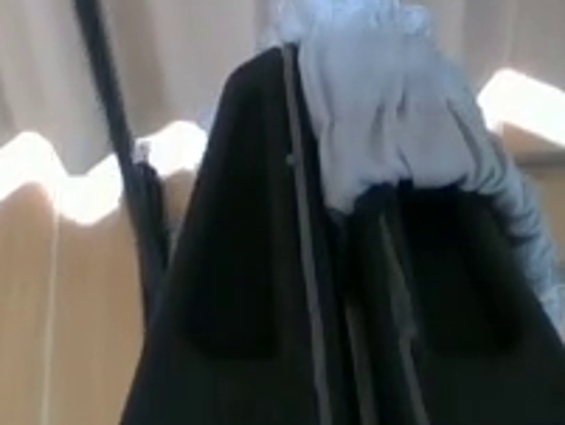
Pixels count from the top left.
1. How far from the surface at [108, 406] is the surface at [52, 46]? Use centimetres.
38.8
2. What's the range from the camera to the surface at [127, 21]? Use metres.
1.008
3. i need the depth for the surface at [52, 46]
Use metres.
0.977
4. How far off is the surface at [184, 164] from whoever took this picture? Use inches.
47.0
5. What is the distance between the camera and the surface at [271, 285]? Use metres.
0.090
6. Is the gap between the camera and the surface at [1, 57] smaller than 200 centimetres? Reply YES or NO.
YES
